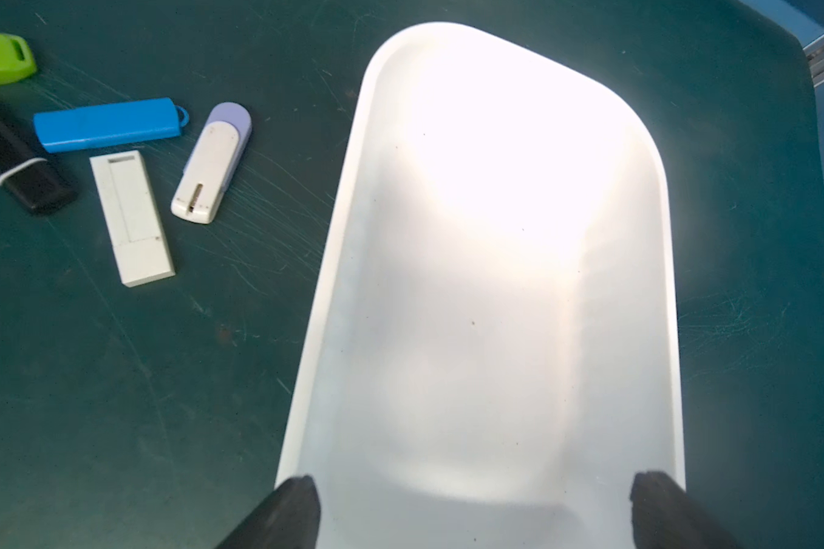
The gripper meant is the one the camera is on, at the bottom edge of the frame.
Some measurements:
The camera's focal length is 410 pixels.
the blue drive horizontal offset from tool tip (centimetres):
left 17
the blue drive distance from lens (centimetres):
19
Up/down (gripper camera) from the gripper axis to the blue drive:
up
